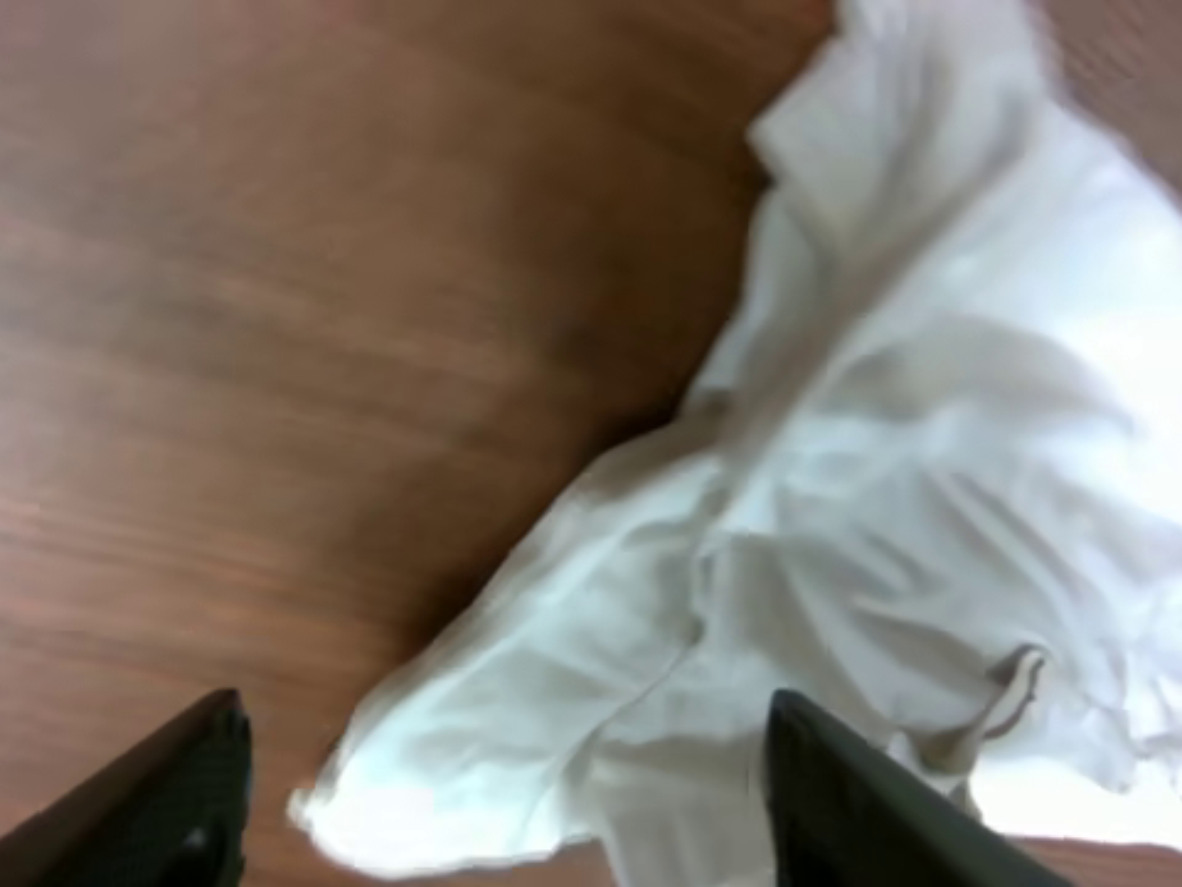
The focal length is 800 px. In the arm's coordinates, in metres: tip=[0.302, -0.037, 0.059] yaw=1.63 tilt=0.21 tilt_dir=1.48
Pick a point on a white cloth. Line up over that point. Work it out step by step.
White cloth: at (946, 526)
Where the gripper would land: (436, 445)
Offset right in the picture ~ 0.116 m
Offset up in the picture ~ -0.026 m
Picture right, in the arm's axes = (cos(yaw), sin(yaw)) = (cos(1.63), sin(1.63)) = (-0.059, 0.998)
Picture up, in the arm's axes = (-sin(yaw), cos(yaw)) = (-0.998, -0.059)
Move = offset right * picture right + offset up * picture up = 0.116 * (-0.059, 0.998) + (-0.026) * (-0.998, -0.059) = (0.019, 0.117) m
Goal = tip + move = (0.302, -0.037) + (0.019, 0.117) = (0.321, 0.080) m
Distance to move = sqrt(0.019**2 + 0.117**2) = 0.119 m
Lined up before moving (within 0.02 m)? 0.119 >= 0.02, so no
